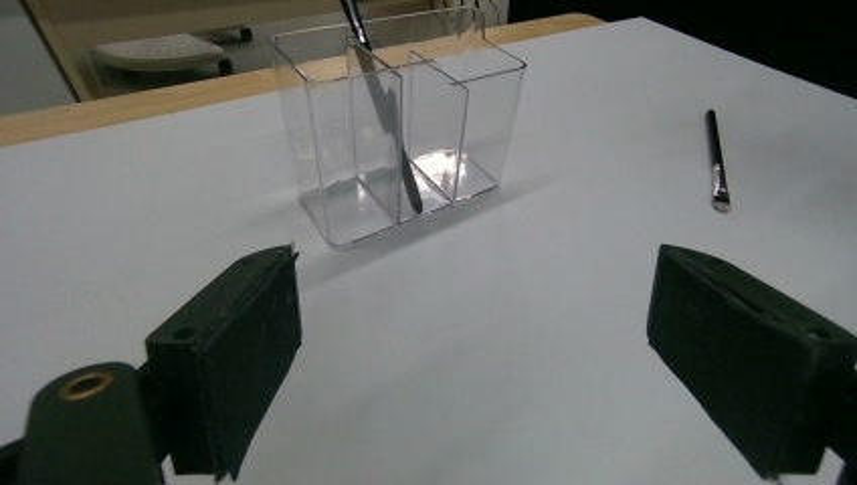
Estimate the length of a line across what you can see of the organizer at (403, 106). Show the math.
Real span ≈ 13.3 cm
Opposite edges: (289, 145), (517, 99)
Span in the image = sqrt((517 - 289)^2 + (145 - 99)^2) = 233 px
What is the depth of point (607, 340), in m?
0.22
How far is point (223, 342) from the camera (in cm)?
6.6
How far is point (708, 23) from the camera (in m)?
1.20
